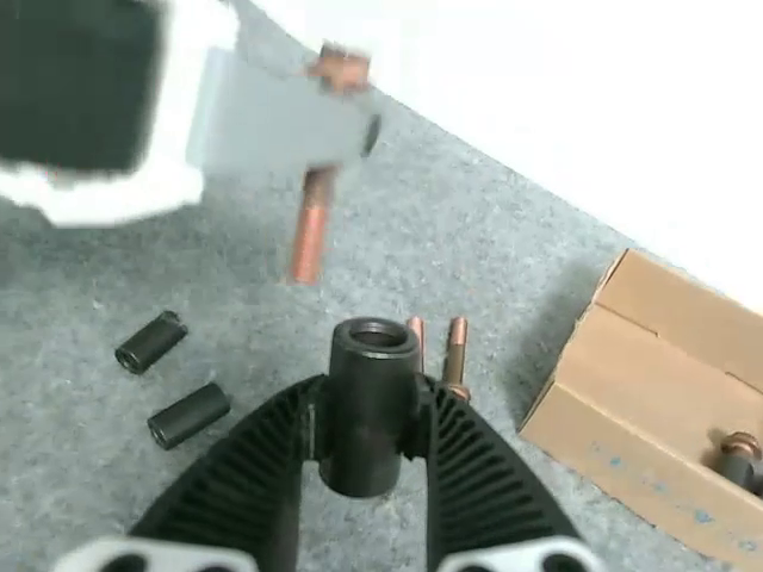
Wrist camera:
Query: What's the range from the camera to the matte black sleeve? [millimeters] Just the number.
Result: 110
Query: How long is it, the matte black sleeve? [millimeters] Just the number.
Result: 40
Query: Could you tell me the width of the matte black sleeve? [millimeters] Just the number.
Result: 20
